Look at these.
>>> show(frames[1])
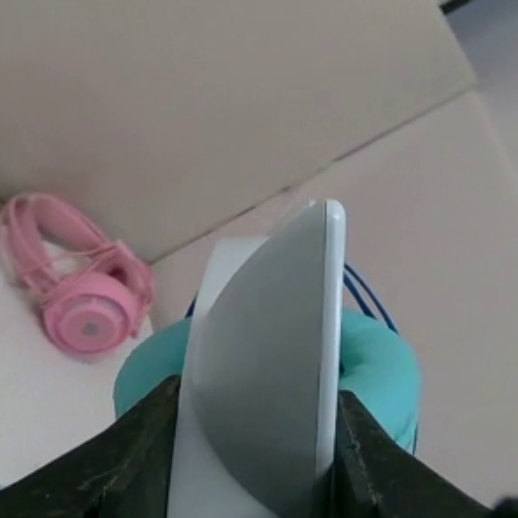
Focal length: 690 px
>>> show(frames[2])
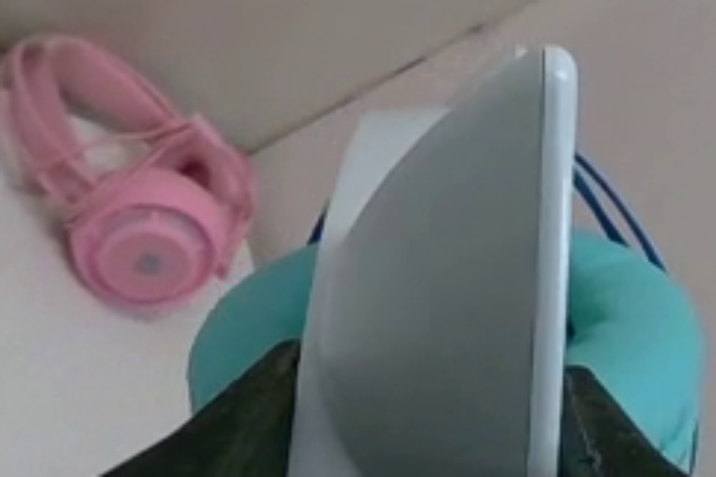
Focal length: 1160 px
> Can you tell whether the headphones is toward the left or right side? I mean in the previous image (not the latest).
left
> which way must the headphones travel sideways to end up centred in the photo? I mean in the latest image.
right
